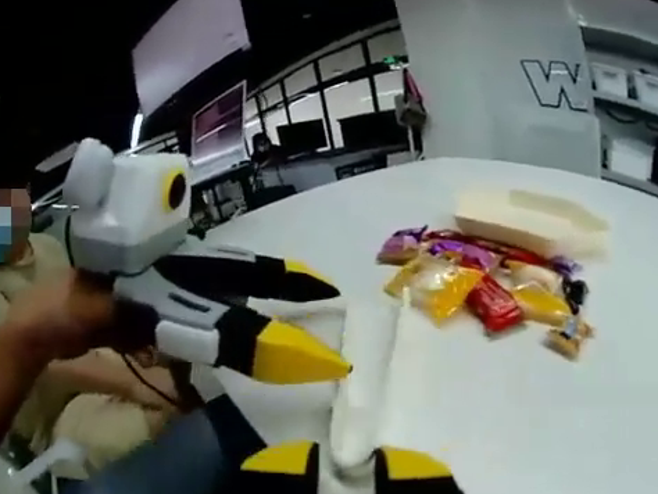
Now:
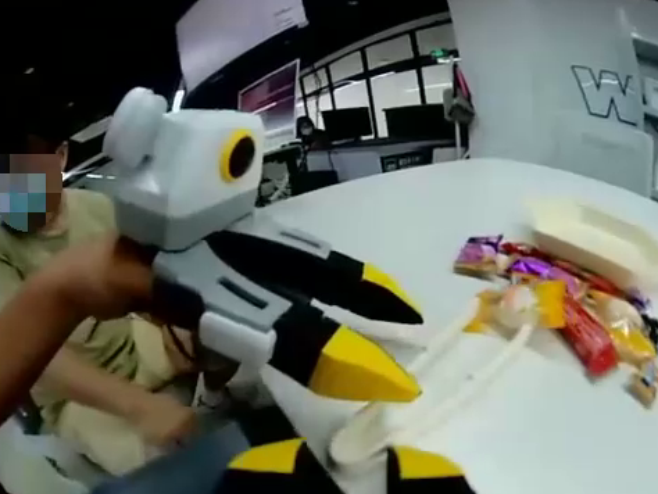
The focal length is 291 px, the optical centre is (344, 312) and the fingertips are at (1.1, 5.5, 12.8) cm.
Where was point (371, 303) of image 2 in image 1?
[296, 289]
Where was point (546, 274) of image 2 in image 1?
[459, 252]
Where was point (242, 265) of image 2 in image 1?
[186, 282]
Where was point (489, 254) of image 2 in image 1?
[409, 243]
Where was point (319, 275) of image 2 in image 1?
[251, 276]
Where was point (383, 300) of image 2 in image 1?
[306, 285]
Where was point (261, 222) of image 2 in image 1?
[196, 244]
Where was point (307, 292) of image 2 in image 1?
[243, 293]
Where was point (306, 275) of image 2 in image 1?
[239, 279]
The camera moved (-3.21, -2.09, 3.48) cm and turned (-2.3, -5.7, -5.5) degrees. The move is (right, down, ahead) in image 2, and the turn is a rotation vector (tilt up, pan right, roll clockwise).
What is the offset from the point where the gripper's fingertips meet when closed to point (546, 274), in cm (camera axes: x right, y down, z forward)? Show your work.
Same point in image 1: (459, 252)
Lens distortion: too large to triangulate
Depth by eye ≈ 20.1 cm
Right of the camera ≈ 17.0 cm
Down from the camera ≈ -3.2 cm
Offset = (right, down, depth) - fingertips = (17.0, -3.2, 20.1) - (1.1, 5.5, 12.8) = (15.9, -8.7, 7.3) cm
If I closed now, would that point be between the fingertips? no
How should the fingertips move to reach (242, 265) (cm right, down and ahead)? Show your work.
Same point in image 1: (186, 282)
Lens distortion: too large to triangulate
Depth by eye ≈ 16.5 cm
Right of the camera ≈ -6.1 cm
Down from the camera ≈ -2.8 cm
Offset = (right, down, depth) - fingertips = (-6.1, -2.8, 16.5) - (1.1, 5.5, 12.8) = (-7.2, -8.3, 3.7) cm
If I closed now, would that point be between the fingertips? no
